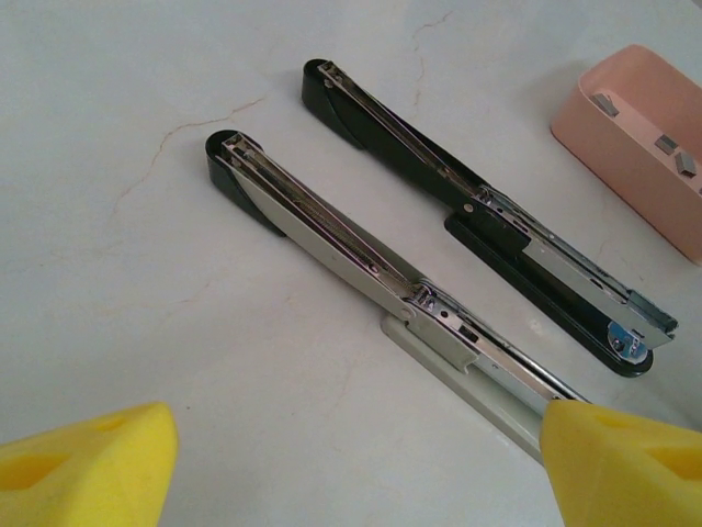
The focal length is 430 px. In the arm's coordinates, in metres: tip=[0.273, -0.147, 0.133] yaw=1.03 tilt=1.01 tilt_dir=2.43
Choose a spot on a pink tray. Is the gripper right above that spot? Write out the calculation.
Pink tray: at (656, 99)
Going straight down, the gripper lands at: (291, 472)
Offset right in the image ≈ 0.305 m
Offset up in the image ≈ 0.306 m
Image right, in the arm's axes = (cos(yaw), sin(yaw)) = (cos(1.03), sin(1.03)) = (0.515, 0.857)
Image up, in the arm's axes = (-sin(yaw), cos(yaw)) = (-0.857, 0.515)
Move = offset right · image right + offset up · image up = 0.305 · (0.515, 0.857) + 0.306 · (-0.857, 0.515) = (-0.105, 0.419) m
New position = tip + move = (0.273, -0.147) + (-0.105, 0.419) = (0.168, 0.272) m
Length of the move = √((-0.105)² + 0.419²) = 0.432 m
Lined up (within 0.02 m)? 0.432 ≥ 0.02, so no
